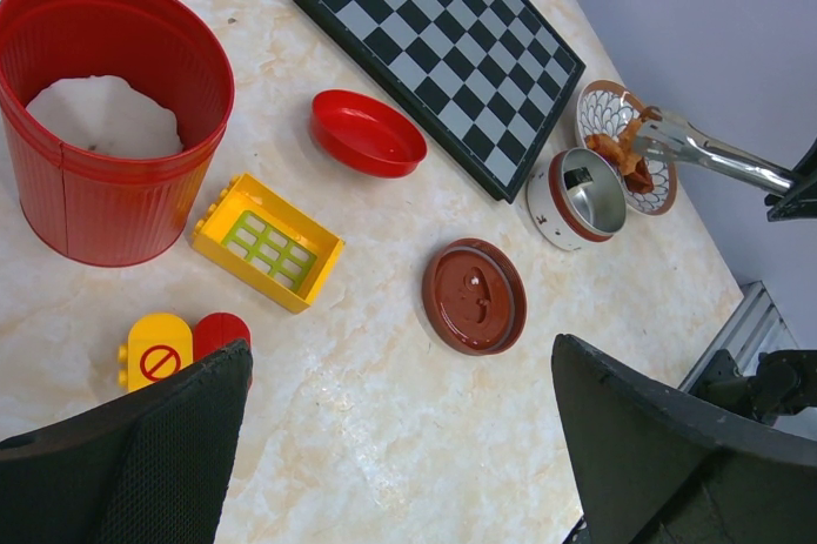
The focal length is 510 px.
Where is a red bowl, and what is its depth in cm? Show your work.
Location: (356, 114)
Endpoints: (313, 108), (420, 161)
Span in pixels = sqrt((420 - 313)**2 + (161 - 108)**2) = 119 px
Real span ~ 11.0 cm
Distance from the camera = focal length * real span / span in pixels = 510 * 11.0 / 119 = 47.1 cm
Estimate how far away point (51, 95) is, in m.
0.29
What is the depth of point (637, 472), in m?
0.10
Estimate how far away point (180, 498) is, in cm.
10.0
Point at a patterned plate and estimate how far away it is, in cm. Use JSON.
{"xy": [609, 106], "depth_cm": 72.6}
